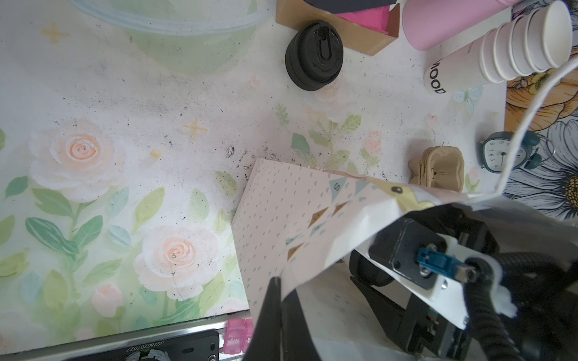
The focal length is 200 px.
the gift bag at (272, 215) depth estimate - 182 mm
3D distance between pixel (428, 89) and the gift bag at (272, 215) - 479 mm
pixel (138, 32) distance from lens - 272 mm
